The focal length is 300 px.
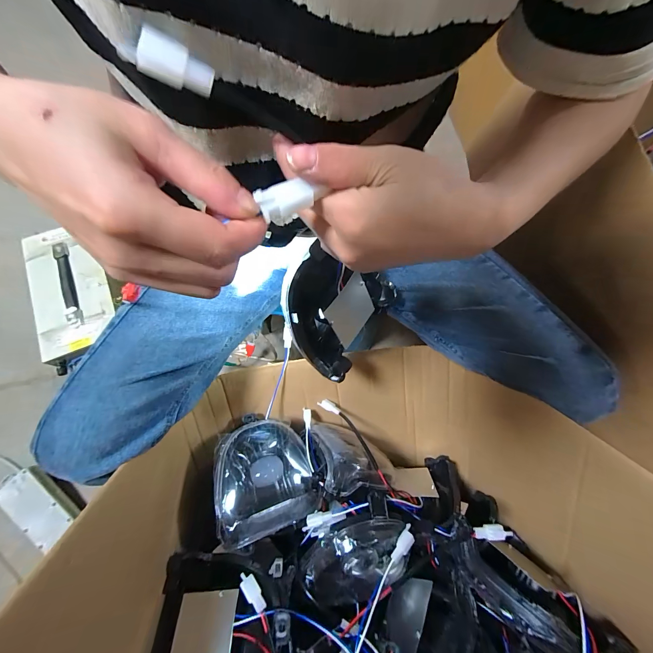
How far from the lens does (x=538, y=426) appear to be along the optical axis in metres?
0.303

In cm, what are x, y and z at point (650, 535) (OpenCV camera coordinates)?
(24.3, 15.6, 22.9)

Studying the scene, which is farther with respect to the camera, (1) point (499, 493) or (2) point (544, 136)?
(1) point (499, 493)

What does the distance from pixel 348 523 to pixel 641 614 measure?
9.68 inches

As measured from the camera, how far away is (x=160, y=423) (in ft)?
1.069

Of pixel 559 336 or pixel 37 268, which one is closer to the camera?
pixel 559 336

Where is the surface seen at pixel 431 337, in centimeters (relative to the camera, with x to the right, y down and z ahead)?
(13.3, 1.4, 38.5)

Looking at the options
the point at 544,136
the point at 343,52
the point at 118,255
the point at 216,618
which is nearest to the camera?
the point at 118,255

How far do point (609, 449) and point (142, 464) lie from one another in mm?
428

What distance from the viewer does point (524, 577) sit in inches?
12.29

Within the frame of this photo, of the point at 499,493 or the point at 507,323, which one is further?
the point at 499,493

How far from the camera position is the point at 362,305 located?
33.6cm

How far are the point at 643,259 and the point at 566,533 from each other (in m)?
0.288

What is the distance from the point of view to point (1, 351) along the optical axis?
749 mm

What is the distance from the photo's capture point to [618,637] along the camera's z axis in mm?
274

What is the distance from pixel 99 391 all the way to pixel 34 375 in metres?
0.685

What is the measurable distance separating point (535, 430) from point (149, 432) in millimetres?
394

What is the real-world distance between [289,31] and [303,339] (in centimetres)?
22.4

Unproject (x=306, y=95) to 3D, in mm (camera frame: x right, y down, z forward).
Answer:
(-11, -133, 175)

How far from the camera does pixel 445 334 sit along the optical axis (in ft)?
1.200

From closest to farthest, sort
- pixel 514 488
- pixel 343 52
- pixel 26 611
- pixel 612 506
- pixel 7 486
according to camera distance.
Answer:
1. pixel 343 52
2. pixel 26 611
3. pixel 612 506
4. pixel 514 488
5. pixel 7 486

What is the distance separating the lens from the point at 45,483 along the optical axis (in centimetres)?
58.9

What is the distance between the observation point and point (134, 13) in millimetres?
140
